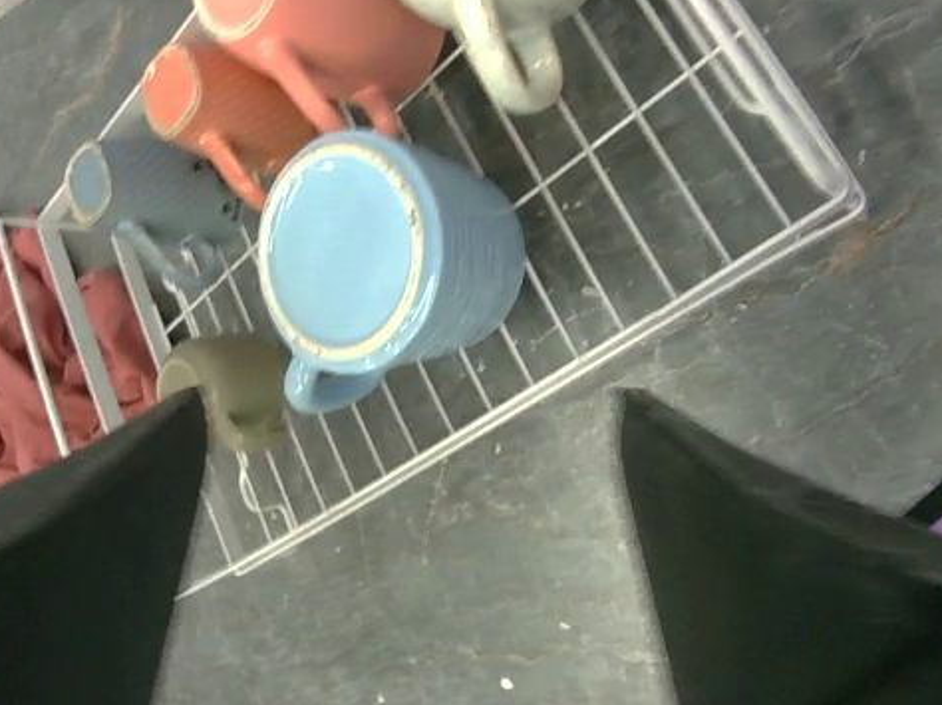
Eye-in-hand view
<question>Taking image rows numbered from the top, is the row of the handle near (519, 64) minus the row of the mug near (390, 253) negative or positive?</question>
<answer>negative</answer>
<question>With scissors working up from the picture's bottom, which of the handle near (519, 64) or the mug near (390, 253) do they reach first?</question>
<answer>the mug</answer>
